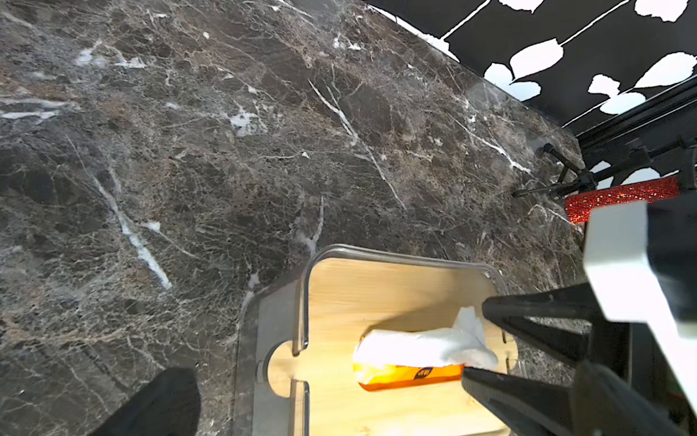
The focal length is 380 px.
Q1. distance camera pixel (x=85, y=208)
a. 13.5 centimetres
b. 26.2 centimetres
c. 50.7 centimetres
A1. b

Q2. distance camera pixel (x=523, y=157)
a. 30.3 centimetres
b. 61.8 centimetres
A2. b

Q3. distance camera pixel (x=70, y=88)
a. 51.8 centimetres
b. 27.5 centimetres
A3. b

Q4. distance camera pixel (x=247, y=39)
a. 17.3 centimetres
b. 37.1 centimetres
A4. b

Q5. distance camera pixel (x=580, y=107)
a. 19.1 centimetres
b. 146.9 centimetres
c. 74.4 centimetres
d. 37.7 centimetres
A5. c

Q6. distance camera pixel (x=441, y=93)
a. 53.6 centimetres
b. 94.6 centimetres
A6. a

